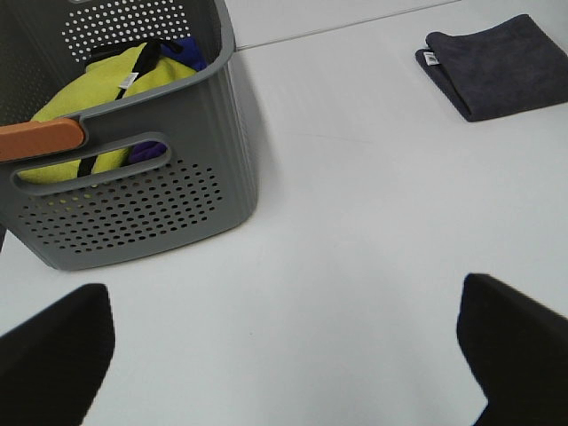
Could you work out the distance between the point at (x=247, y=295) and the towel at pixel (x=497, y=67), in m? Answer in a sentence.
A string stretched from the point at (x=247, y=295) to the towel at pixel (x=497, y=67) would measure 0.412 meters.
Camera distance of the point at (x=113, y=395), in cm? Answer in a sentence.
The distance between the lens and the point at (x=113, y=395) is 35.4 centimeters.
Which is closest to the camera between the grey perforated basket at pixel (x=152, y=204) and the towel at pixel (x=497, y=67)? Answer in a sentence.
Of the grey perforated basket at pixel (x=152, y=204) and the towel at pixel (x=497, y=67), the camera is closer to the grey perforated basket.
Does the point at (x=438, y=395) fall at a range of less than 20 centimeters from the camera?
No.
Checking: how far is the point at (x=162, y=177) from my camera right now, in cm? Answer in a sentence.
Looking through the camera, the point at (x=162, y=177) is about 35.5 centimeters away.
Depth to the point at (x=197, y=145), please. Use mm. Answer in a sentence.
The point at (x=197, y=145) has a depth from the camera of 339 millimeters.
